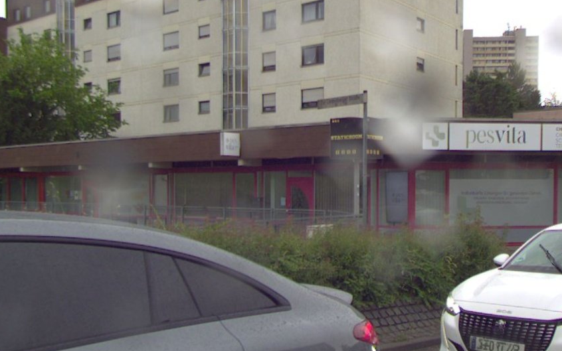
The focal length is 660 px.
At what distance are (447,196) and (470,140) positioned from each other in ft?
6.91

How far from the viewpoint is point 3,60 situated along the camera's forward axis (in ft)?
127

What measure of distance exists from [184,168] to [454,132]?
12.4m

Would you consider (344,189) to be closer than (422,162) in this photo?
No

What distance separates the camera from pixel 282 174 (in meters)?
26.4

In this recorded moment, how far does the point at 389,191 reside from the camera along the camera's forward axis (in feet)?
73.2

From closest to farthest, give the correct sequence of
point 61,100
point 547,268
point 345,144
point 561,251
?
point 547,268 < point 561,251 < point 345,144 < point 61,100

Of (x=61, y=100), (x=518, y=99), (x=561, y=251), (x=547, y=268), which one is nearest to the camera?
(x=547, y=268)

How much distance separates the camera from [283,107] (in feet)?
146

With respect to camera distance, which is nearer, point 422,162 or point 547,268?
point 547,268

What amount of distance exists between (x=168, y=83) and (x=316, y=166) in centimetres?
3029

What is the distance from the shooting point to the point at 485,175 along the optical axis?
863 inches

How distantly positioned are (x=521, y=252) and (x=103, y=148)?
25.5 m

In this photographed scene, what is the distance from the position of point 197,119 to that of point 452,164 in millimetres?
30593

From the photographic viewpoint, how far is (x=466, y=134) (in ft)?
66.7

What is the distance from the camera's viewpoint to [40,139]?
40181 millimetres

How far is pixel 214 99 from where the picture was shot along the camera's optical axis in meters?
48.5

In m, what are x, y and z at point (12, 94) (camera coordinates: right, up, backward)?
(-15.56, 4.51, -38.49)

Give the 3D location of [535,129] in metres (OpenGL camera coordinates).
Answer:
(7.90, 1.37, -20.56)

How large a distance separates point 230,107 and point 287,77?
4959mm

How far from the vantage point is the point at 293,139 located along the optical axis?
2305 cm

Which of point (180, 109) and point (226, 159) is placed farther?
point (180, 109)

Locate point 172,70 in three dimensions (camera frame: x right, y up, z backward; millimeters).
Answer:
(-8400, 7772, -51510)
